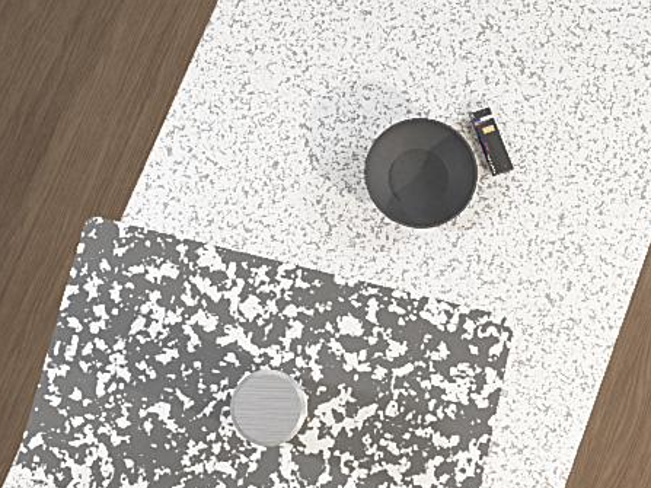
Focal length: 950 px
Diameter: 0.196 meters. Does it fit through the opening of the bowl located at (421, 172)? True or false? False
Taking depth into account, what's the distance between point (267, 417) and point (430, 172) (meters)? 0.314
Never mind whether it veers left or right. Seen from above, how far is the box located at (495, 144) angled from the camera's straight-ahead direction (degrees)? 23
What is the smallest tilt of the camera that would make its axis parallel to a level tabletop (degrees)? 81
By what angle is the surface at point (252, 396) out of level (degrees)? 0
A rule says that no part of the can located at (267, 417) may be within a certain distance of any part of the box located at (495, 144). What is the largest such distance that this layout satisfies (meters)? 0.289
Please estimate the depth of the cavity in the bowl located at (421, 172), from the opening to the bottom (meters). 0.026
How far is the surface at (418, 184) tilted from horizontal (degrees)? 0
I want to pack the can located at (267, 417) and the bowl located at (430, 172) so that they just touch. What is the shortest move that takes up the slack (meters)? 0.183
